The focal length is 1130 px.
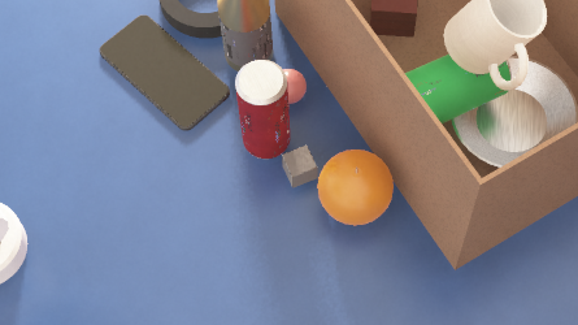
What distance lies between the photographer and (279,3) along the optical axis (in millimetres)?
1309

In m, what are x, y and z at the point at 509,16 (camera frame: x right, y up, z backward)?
(0.235, 0.155, -1.188)

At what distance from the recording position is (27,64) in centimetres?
132.3

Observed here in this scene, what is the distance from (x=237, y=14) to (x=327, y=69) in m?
0.125

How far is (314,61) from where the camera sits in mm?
1296

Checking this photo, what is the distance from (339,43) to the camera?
1176mm

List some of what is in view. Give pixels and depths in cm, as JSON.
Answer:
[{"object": "can", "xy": [264, 108], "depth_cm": 115.2}, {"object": "cube", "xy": [299, 167], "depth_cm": 122.5}, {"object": "block", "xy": [394, 4], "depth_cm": 128.1}]

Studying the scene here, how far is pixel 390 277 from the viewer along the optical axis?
120.0 centimetres

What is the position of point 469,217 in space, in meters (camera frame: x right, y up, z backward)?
(0.172, -0.053, -1.074)

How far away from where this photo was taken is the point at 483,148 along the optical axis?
1245 mm

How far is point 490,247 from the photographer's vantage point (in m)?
1.206

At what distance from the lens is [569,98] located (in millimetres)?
1257
